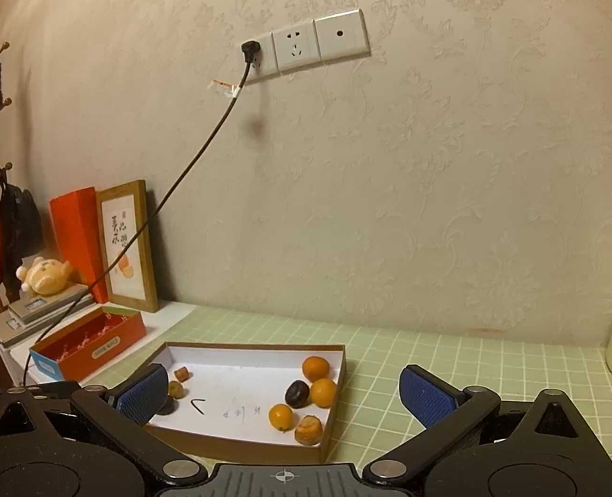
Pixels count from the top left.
**Question:** Depth difference? the spot at pixel (25, 172) vs. the spot at pixel (352, 401). Measure in millimeters. Roughly is fine. Don't use digits.
**Answer:** eight hundred thirty-two millimetres

**Question:** Depth difference? the spot at pixel (321, 304) vs. the spot at pixel (508, 225). Measure in millimeters. Roughly is fine. Don't use digits.
**Answer:** two hundred eleven millimetres

**Question:** Depth difference? the spot at pixel (264, 126) vs. the spot at pixel (166, 423). Measure in millimeters. Roughly is fine. Don't use digits.
**Answer:** two hundred nineteen millimetres

**Question:** Let me know the depth of the spot at pixel (468, 363). Measure in millimeters. Roughly is fine. Don't use digits.
**Answer:** four hundred eighty-eight millimetres

